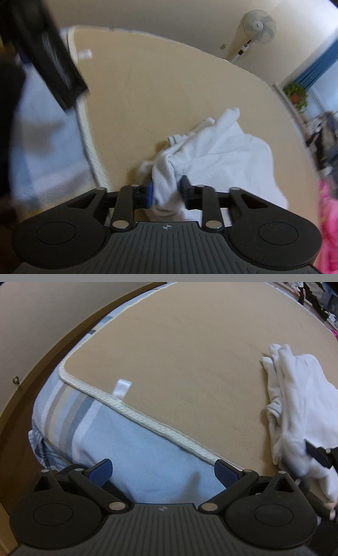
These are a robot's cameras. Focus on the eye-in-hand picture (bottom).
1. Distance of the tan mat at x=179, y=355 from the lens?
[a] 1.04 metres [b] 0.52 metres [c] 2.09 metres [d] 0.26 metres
d
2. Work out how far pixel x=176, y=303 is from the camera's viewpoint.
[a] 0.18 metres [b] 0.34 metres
b
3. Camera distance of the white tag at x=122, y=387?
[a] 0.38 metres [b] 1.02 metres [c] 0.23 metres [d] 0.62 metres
c
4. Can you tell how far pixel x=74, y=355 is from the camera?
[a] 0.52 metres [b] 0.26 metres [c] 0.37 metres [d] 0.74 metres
b
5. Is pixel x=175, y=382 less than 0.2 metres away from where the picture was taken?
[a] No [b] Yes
a
